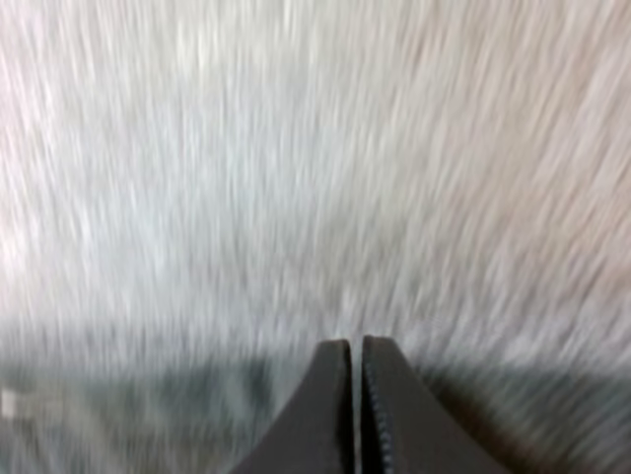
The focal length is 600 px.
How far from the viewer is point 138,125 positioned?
0.16 meters

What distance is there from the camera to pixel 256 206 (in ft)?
0.48

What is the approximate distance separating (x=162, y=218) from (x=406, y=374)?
0.293ft

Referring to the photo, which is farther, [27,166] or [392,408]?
[27,166]

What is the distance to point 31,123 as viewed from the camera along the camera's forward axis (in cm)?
18.2

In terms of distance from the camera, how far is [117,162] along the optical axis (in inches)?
6.60

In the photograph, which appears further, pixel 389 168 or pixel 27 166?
pixel 27 166

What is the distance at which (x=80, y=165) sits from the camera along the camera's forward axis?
0.572 ft

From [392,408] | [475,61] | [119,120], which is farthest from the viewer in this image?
[119,120]

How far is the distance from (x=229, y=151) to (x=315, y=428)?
8.6cm

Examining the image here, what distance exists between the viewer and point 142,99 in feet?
0.53

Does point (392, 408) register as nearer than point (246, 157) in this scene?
Yes

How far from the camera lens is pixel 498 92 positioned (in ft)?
0.39

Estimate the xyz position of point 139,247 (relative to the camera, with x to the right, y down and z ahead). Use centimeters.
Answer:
(-5.1, 0.0, 16.6)

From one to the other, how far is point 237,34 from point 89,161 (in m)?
0.06

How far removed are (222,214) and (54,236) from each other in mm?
62

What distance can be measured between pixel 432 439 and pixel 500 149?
0.214 feet

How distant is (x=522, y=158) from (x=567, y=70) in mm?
18

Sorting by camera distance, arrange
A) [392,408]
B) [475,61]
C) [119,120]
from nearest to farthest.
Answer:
[392,408] < [475,61] < [119,120]

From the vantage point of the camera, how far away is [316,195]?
0.14 metres

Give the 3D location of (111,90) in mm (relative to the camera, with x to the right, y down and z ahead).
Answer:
(-58, -43, 166)

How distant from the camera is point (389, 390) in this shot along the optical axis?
93mm

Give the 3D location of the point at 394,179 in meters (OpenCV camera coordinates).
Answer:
(0.016, -0.015, 0.130)
